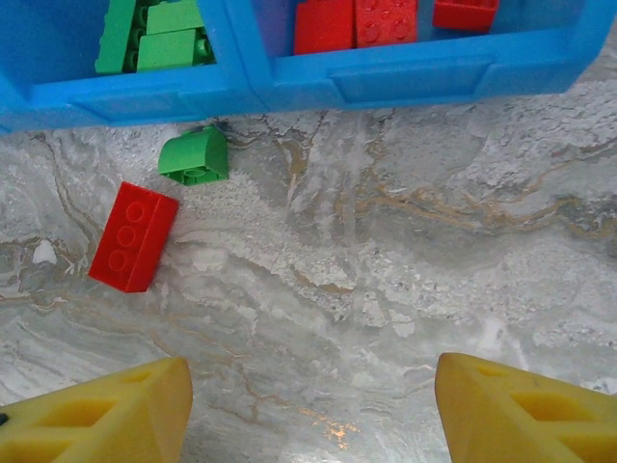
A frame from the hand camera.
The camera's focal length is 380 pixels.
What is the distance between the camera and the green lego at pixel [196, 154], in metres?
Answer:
0.219 m.
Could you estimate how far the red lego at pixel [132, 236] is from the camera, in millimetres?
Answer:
235 mm.
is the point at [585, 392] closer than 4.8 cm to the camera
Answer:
No.
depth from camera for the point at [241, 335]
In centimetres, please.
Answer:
23.1 cm.
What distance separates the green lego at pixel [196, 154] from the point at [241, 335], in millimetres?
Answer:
112 mm.
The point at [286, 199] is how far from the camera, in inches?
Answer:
9.2 in.
